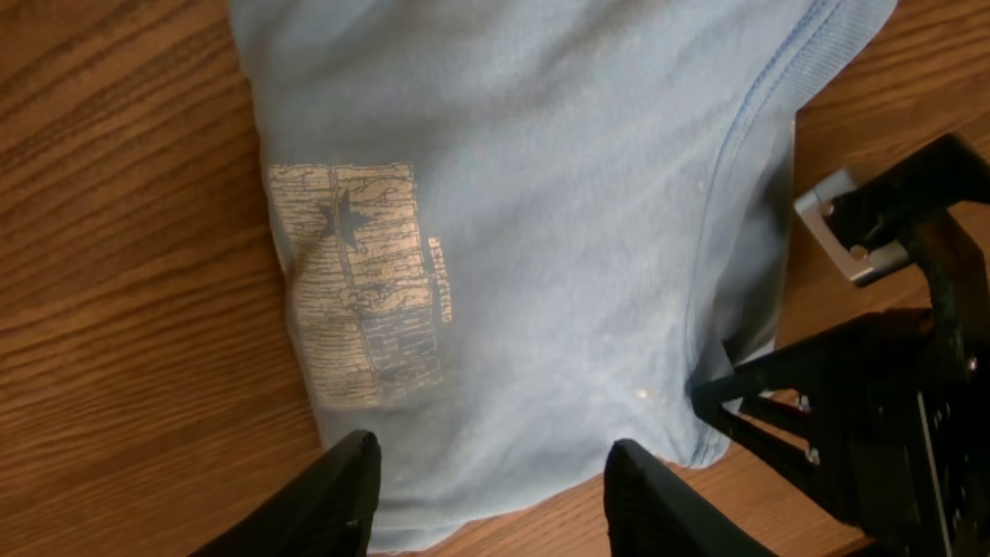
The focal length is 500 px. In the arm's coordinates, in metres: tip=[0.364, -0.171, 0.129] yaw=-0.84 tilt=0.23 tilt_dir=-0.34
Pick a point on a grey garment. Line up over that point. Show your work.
Grey garment: pixel (523, 149)
Where the gripper would land: (444, 288)
Error right in the image ~ 0.028 m
Error up in the image ~ 0.048 m
Image right, in the arm's axes = (cos(yaw), sin(yaw)) = (cos(-0.84), sin(-0.84)) = (0.667, -0.745)
Image up, in the arm's axes = (-sin(yaw), cos(yaw)) = (0.745, 0.667)
Move = error right * image right + error up * image up = 0.028 * (0.667, -0.745) + 0.048 * (0.745, 0.667) = (0.054, 0.011) m
Goal = tip + move = (0.364, -0.171) + (0.054, 0.011) = (0.418, -0.160) m
Length of the move = sqrt(0.054**2 + 0.011**2) = 0.055 m
Lined up to begin with (within 0.02 m)? 0.055 >= 0.02, so no
